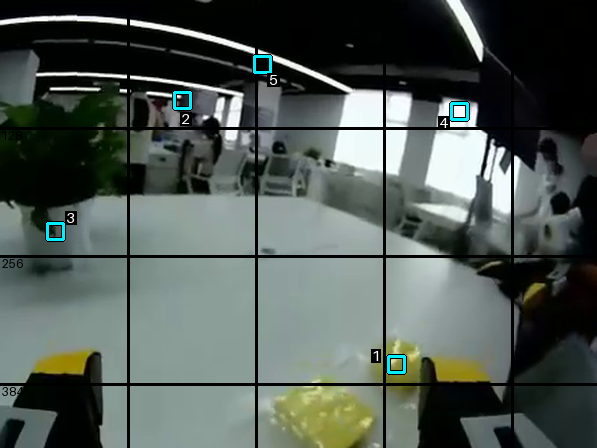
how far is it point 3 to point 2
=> 10.3 ft
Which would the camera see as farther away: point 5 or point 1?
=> point 5
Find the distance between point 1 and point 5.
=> 19.9 ft
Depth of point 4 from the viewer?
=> 13.6 ft
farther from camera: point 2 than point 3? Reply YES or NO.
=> YES
